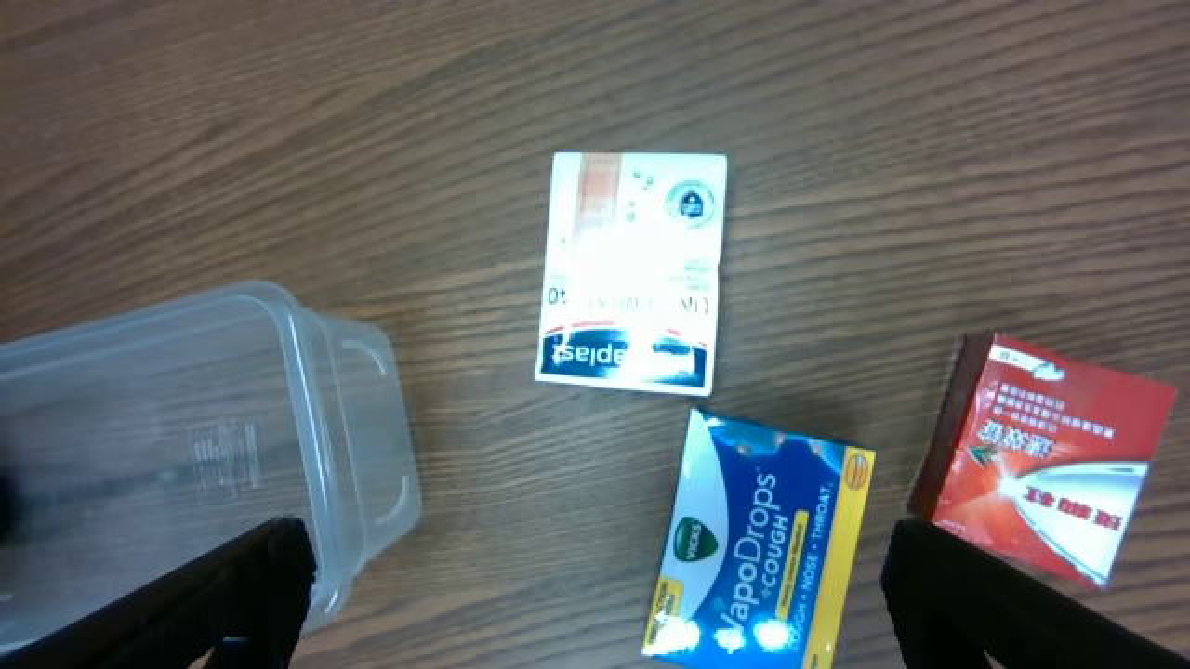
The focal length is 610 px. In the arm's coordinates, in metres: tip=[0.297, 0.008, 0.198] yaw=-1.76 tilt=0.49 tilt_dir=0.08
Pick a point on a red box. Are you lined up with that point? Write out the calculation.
Red box: pixel (1051, 420)
Where the gripper would land: (648, 420)
Error right in the picture ≈ 0.168 m
Error up in the picture ≈ 0.007 m
Picture right, in the arm's axes = (cos(yaw), sin(yaw)) = (cos(-1.76), sin(-1.76)) = (-0.188, -0.982)
Picture up, in the arm's axes = (-sin(yaw), cos(yaw)) = (0.982, -0.188)
Move = error right × picture right + error up × picture up = 0.168 × (-0.188, -0.982) + 0.007 × (0.982, -0.188) = (-0.025, -0.166) m
Target = tip + move = (0.297, 0.008) + (-0.025, -0.166) = (0.272, -0.158) m
Distance to move = √((-0.025)² + (-0.166)²) = 0.168 m
Lined up (within 0.02 m)? 0.168 ≥ 0.02, so no
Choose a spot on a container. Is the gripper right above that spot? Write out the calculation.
Container: pixel (205, 409)
Where the gripper would land: (648, 420)
Error right in the picture ≈ -0.252 m
Error up in the picture ≈ -0.001 m
Picture right, in the arm's axes = (cos(yaw), sin(yaw)) = (cos(-1.76), sin(-1.76)) = (-0.188, -0.982)
Picture up, in the arm's axes = (-sin(yaw), cos(yaw)) = (0.982, -0.188)
Move = error right × picture right + error up × picture up = -0.252 × (-0.188, -0.982) + (-0.001) × (0.982, -0.188) = (0.046, 0.248) m
Target = tip + move = (0.297, 0.008) + (0.046, 0.248) = (0.343, 0.256) m
Distance to move = √(0.046² + 0.248²) = 0.252 m
Lined up (within 0.02 m)? 0.252 ≥ 0.02, so no
